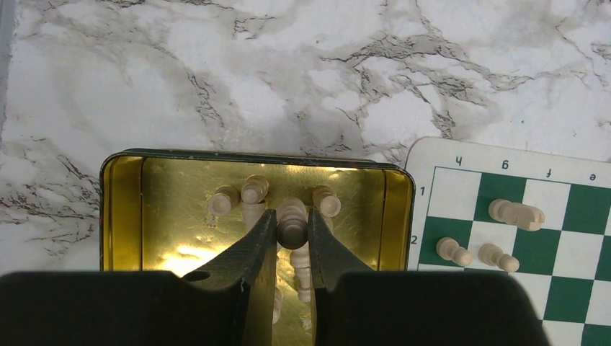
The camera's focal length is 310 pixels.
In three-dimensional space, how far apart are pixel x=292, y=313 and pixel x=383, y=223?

94 mm

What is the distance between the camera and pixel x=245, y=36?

212 mm

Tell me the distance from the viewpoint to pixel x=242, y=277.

71 mm

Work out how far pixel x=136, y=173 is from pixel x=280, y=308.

133 mm

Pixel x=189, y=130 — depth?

215 mm

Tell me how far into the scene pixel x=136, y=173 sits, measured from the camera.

203 mm

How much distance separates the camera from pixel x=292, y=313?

228 mm

